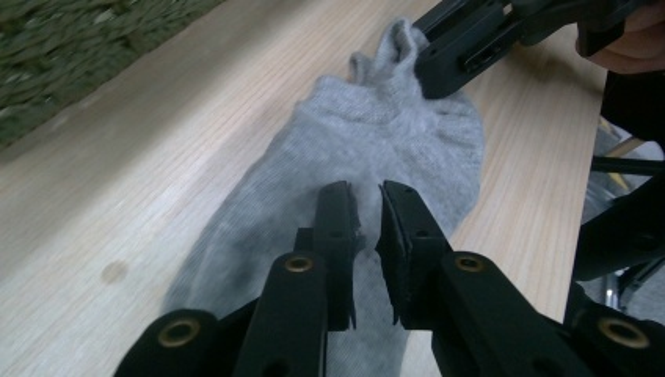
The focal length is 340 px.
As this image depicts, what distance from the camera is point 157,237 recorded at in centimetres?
10.5

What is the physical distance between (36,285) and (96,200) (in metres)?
0.027

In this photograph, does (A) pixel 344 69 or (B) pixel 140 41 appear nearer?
(B) pixel 140 41

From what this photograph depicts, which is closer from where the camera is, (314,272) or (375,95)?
(314,272)

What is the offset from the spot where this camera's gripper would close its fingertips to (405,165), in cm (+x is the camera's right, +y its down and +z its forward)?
(1.6, -1.6, 0.7)

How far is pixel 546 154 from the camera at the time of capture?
0.595 ft

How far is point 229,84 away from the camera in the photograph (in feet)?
0.438

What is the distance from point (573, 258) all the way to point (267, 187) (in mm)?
150

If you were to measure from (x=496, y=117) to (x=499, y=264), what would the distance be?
0.080 metres

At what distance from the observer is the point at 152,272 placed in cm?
10.1

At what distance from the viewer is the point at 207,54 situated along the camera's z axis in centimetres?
13.6

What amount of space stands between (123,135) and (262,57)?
63 mm

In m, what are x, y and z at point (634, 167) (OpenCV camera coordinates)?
(0.906, -0.064, 1.015)

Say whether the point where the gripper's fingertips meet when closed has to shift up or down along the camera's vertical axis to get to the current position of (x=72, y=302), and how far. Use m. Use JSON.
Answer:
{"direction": "down", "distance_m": 0.024}

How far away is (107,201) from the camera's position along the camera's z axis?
104 millimetres

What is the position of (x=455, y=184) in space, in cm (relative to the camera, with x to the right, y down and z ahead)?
(4.6, -0.2, 12.9)

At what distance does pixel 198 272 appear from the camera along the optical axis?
90mm

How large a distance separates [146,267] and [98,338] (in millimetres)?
21

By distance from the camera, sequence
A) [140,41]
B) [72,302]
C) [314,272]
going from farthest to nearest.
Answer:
[140,41], [72,302], [314,272]

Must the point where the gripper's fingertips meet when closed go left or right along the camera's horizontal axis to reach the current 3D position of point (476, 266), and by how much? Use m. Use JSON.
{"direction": "right", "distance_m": 0.017}

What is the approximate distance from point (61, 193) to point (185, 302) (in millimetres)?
53

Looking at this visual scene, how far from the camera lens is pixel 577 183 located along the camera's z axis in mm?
181

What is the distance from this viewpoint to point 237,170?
122 millimetres

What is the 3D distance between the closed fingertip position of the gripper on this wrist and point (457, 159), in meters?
0.050

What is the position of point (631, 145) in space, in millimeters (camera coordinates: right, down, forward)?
(1059, -154, 1200)

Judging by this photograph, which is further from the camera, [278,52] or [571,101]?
[571,101]

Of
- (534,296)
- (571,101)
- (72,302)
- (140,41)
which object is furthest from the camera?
(571,101)
